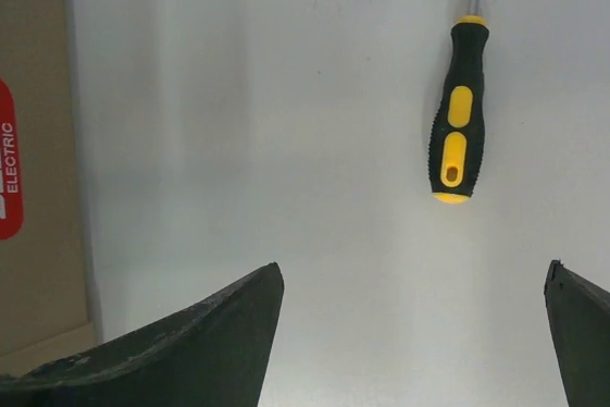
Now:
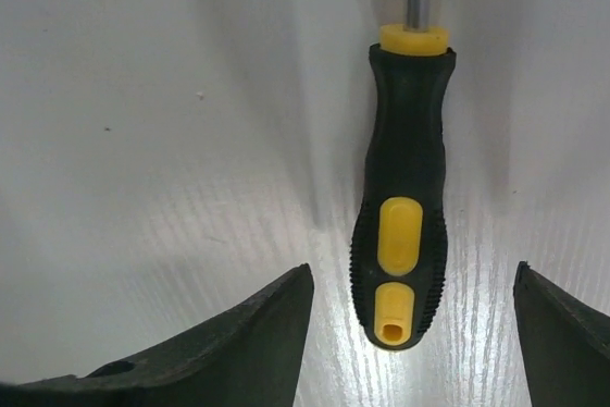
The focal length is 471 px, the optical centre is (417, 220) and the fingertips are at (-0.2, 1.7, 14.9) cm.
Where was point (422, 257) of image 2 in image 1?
[472, 120]
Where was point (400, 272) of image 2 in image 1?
[459, 125]
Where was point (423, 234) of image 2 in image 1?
[472, 108]
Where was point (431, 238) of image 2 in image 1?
[476, 112]
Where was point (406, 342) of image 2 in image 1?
[459, 185]
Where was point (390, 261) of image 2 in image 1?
[454, 120]
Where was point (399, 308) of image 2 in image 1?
[457, 150]
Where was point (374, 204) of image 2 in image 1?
[447, 95]
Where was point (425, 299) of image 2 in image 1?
[473, 149]
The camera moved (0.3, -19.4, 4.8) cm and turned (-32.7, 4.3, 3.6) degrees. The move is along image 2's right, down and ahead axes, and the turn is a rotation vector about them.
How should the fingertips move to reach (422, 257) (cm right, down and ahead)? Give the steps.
Same point in image 1: (472, 120)
Lens distortion: small
With the camera's turn undone = (472, 120) rotated by (32.7, -4.3, -3.6) degrees = (430, -247)
Disparity in y = -247 − 257 = -504 px
Pixels from centre = -247 − 220 = -467 px
Depth = (focal length × move down − pixels from centre × move ahead) ÷ disparity = (471 × (-19.4) − (-467) × 4.8) ÷ (-504) = (-9137.4 − (-2241.6)) ÷ (-504) = -6895.8 ÷ (-504) = 13.7 cm
Right of the camera = (x − centre x) × depth ÷ focal length = (422 − 417) × 13.7 ÷ 471 = 0.1 cm
Down from the camera = (y − centre y) × depth ÷ focal length = (257 − 220) × 13.7 ÷ 471 = 1.1 cm
Offset = (right, down, depth) − fingertips = (0.1, 1.1, 13.7) − (-0.2, 1.7, 14.9) = (0.3, -0.6, -1.2) cm
Between the fingers? maybe
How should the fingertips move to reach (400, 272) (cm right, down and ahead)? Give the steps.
Same point in image 1: (459, 125)
Lens distortion: small
With the camera's turn undone = (459, 125) rotated by (32.7, -4.3, -3.6) degrees = (412, -238)
Disparity in y = -238 − 272 = -510 px
Pixels from centre = -238 − 220 = -458 px
Depth = (focal length × move down − pixels from centre × move ahead) ÷ disparity = (471 × (-19.4) − (-458) × 4.8) ÷ (-510) = (-9137.4 − (-2198.4)) ÷ (-510) = -6939 ÷ (-510) = 13.6 cm
Right of the camera = (x − centre x) × depth ÷ focal length = (400 − 417) × 13.6 ÷ 471 = -0.5 cm
Down from the camera = (y − centre y) × depth ÷ focal length = (272 − 220) × 13.6 ÷ 471 = 1.5 cm
Offset = (right, down, depth) − fingertips = (-0.5, 1.5, 13.6) − (-0.2, 1.7, 14.9) = (-0.3, -0.2, -1.3) cm
Between the fingers? maybe
